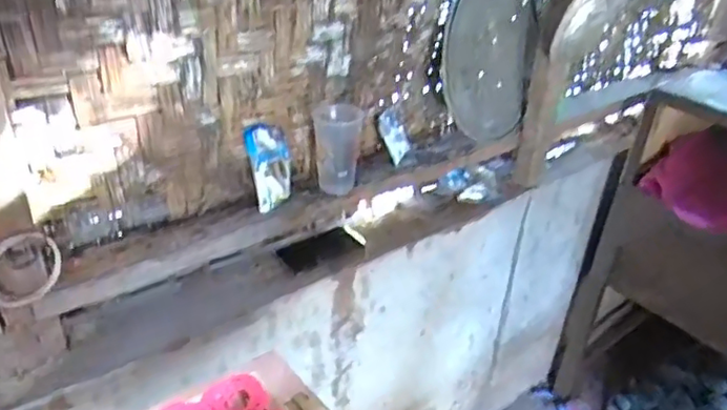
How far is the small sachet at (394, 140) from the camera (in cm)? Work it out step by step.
Opposite edges: (382, 111), (403, 157)
Physical size ≈ 9.4 cm
Size in the image = sqrt((403 - 382)^2 + (157 - 111)^2) = 51 px
Focal length ≈ 640 px
Distance = focal length * physical size / size in the image = 640 * 9.4 / 51 = 118.0 cm
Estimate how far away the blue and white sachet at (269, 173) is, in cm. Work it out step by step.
Opposite edges: (255, 123), (274, 208)
Physical size ≈ 13.7 cm
Size in the image = sqrt((274 - 255)^2 + (208 - 123)^2) = 87 px
Distance = focal length * physical size / size in the image = 640 * 13.7 / 87 = 100.8 cm
